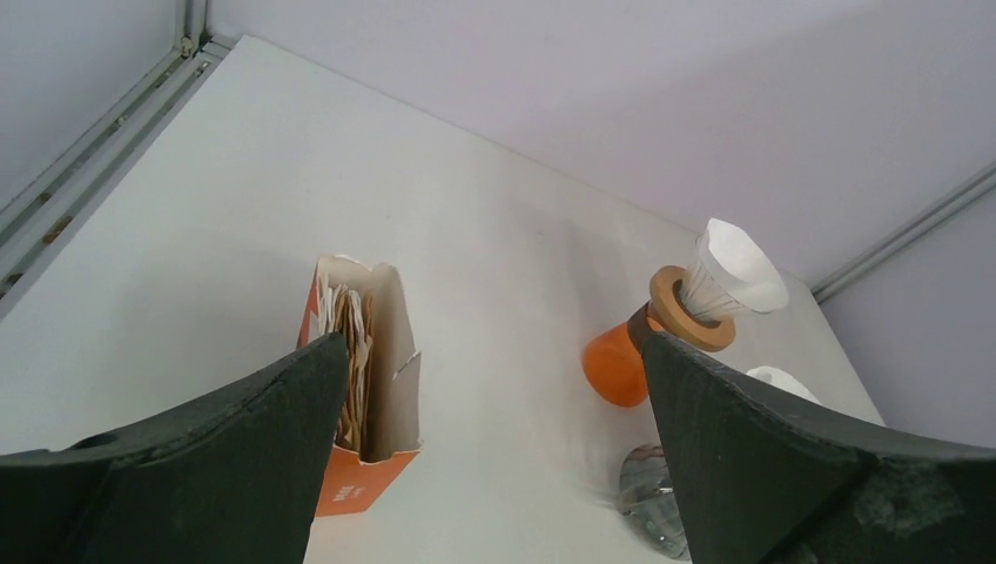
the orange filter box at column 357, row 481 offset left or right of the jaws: 0.09 m left
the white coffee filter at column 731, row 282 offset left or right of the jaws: 0.20 m right
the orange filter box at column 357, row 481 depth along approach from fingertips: 0.02 m
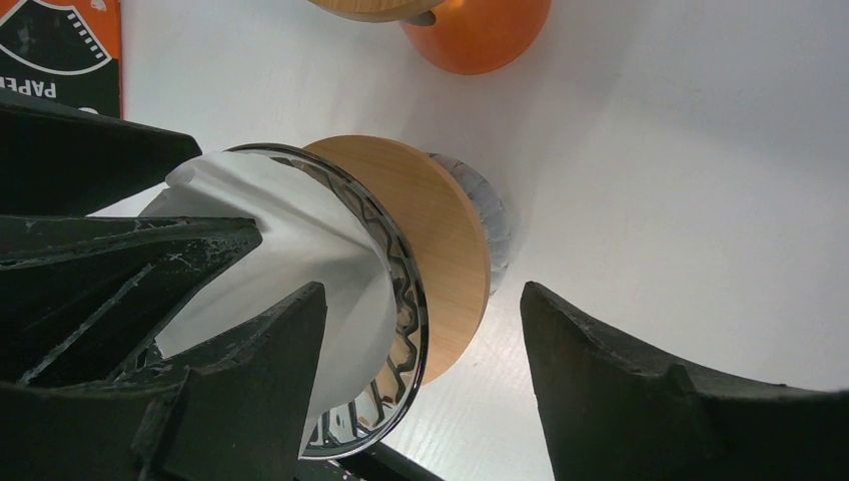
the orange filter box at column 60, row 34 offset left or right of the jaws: 0.27 m left
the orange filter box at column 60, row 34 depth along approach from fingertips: 0.24 m
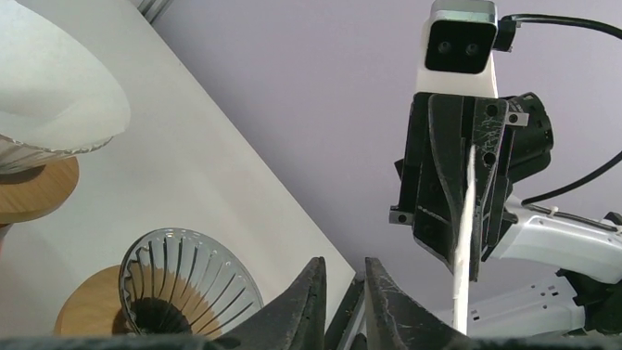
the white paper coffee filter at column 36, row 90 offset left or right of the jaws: 0.18 m left
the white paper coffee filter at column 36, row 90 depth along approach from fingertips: 0.12 m
